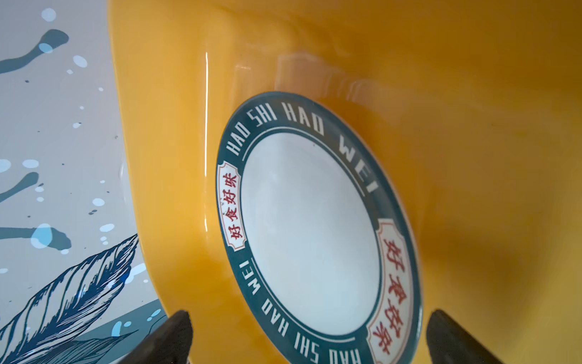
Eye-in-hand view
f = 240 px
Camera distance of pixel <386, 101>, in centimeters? 10.9 cm
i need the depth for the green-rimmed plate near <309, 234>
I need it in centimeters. 15.1 cm
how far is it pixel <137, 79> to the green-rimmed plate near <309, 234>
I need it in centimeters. 16.4 cm
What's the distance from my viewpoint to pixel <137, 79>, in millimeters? 187 mm
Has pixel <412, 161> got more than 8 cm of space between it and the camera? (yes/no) yes
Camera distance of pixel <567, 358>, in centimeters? 7.9 cm
